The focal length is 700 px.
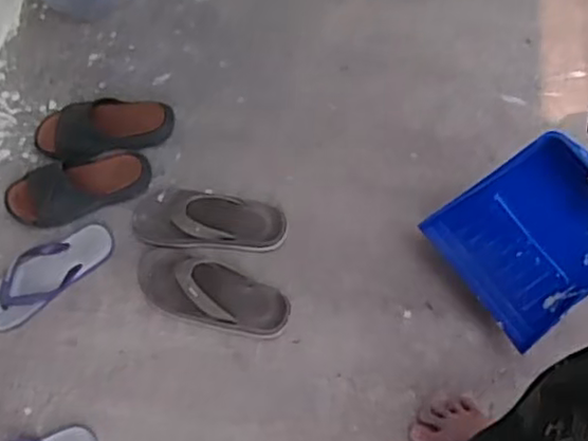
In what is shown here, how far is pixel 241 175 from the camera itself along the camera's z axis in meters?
1.301

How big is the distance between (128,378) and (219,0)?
79.4 centimetres

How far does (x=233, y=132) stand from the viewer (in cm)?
133.7

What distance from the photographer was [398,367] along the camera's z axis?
1.175m

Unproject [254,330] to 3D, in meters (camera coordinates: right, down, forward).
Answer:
(-0.064, 0.180, 1.175)

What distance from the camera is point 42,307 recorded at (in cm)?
117.2

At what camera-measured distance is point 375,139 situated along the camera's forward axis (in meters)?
1.332

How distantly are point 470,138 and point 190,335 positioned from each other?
634 millimetres

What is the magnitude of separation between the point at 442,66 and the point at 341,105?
0.749ft

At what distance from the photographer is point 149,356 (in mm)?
1172

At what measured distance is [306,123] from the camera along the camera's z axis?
134.8 cm

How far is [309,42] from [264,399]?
2.379ft

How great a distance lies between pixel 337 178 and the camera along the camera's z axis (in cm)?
130.0

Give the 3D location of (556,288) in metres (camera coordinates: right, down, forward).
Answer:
(0.415, 0.105, 1.095)

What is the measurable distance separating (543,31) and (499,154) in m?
0.298

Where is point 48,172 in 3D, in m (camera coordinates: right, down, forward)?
(-0.428, -0.086, 1.238)

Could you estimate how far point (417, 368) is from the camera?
3.844 feet

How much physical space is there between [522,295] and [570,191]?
0.181 metres
